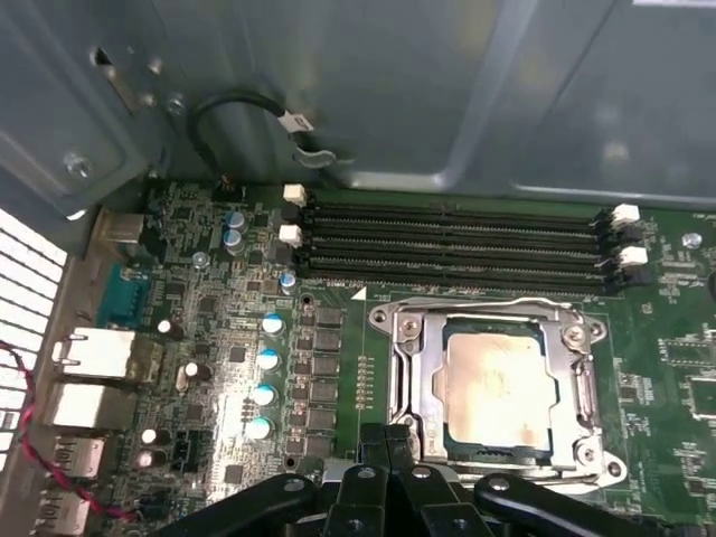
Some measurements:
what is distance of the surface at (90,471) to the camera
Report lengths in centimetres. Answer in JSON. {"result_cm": 15.5}
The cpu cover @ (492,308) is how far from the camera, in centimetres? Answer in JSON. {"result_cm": 19.3}
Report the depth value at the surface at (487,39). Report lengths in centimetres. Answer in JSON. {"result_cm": 13.6}
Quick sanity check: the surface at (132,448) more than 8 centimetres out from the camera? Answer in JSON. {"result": true}
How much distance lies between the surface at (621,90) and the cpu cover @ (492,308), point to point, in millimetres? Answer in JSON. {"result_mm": 94}
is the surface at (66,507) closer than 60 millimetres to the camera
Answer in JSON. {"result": false}
